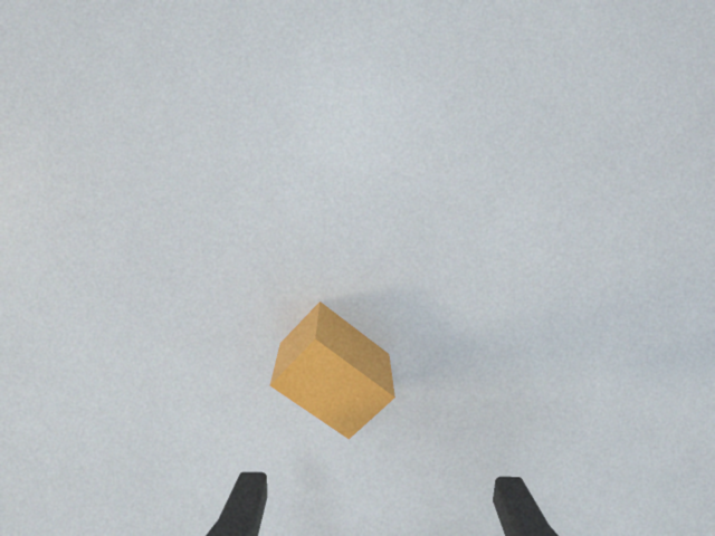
**Question:** What is the forward (approach-axis) distance from the jaw tips to the block at (333,372)? Measure in mm.
**Answer:** Roughly 21 millimetres.

**Question:** What lateral offset do the fingertips have to make up to be aligned with the block at (333,372)? Measure in mm.
**Answer:** That's 16 millimetres left.

**Question:** Depth of pixel (645,422) from the viewer? Measure in mm.
**Answer:** 214 millimetres.

